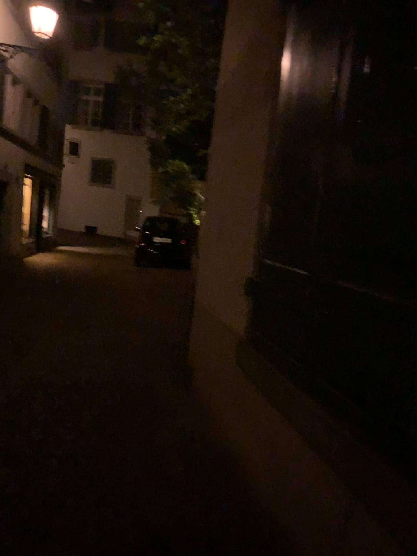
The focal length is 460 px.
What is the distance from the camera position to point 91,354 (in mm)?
4914

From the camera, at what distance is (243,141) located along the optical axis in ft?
9.76

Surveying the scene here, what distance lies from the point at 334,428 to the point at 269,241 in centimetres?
111

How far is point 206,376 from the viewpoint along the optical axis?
128 inches

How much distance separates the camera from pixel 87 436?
314 cm

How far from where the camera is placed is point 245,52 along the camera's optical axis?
9.66 ft

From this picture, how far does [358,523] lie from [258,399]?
92 centimetres

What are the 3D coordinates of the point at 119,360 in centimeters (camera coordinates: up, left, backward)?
(-93, 92, -482)

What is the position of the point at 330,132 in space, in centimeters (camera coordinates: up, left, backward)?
(56, -49, -185)

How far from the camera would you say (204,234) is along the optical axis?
343 centimetres

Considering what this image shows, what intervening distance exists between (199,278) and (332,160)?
5.79 ft

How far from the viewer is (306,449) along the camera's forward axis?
1847 mm

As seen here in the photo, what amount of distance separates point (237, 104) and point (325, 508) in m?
2.43

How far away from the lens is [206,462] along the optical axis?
292cm

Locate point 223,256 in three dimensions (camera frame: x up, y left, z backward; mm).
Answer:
(106, -109, -3133)

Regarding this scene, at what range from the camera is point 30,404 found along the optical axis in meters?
3.57

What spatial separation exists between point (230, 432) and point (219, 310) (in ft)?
2.51
